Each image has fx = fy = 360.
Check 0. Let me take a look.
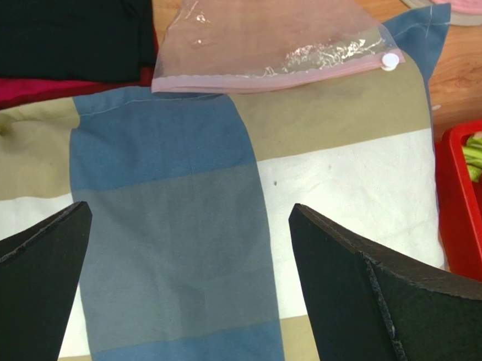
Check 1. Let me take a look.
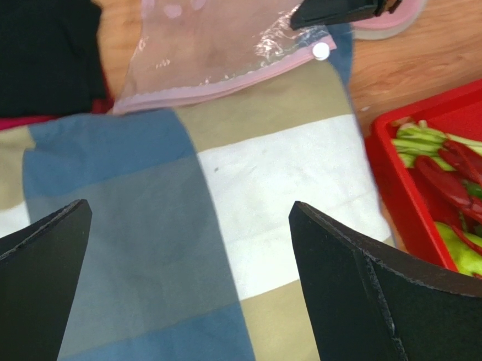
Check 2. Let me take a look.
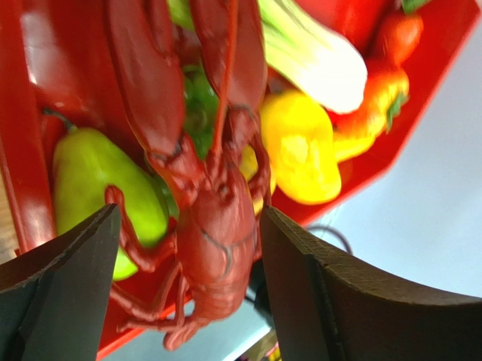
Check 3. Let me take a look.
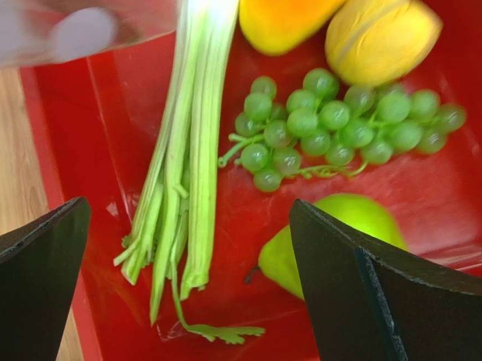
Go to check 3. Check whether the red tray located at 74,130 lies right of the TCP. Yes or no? No.
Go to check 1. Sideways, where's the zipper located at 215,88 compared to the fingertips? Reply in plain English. Probably 26 millimeters to the right.
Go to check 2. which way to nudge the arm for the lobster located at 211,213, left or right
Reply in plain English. Going by the photo, right.
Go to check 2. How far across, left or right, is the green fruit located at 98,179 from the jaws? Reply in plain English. Probably 50 millimeters to the left.
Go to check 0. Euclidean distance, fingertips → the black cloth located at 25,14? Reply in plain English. Around 395 millimeters, I'd say.
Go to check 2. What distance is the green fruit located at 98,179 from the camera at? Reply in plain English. It's roughly 192 millimeters from the lens.
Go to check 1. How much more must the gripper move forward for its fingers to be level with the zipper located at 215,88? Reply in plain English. About 264 millimeters.
